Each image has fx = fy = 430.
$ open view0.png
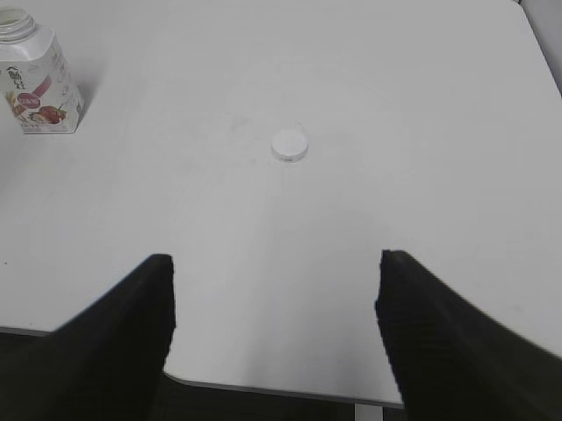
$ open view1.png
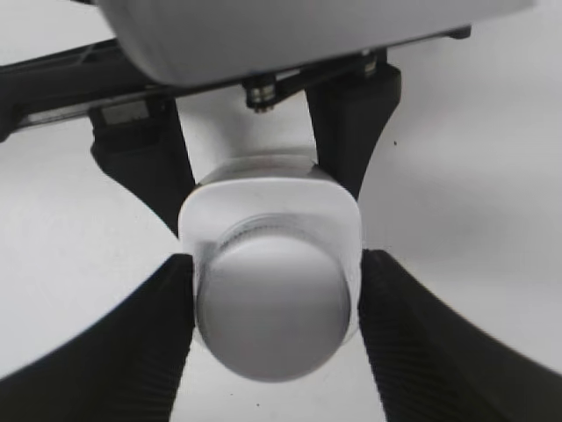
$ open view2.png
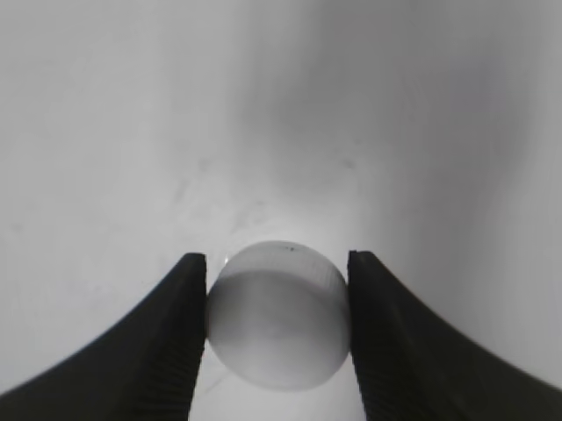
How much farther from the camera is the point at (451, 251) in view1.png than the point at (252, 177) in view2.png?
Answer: 2.4 inches
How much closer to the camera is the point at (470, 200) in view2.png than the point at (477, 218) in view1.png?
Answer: 2.6 inches
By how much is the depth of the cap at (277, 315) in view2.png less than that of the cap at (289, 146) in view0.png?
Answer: 13.7 inches
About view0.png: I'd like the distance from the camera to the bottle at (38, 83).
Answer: about 15.7 inches
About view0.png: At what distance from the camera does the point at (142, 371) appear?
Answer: about 3.8 inches
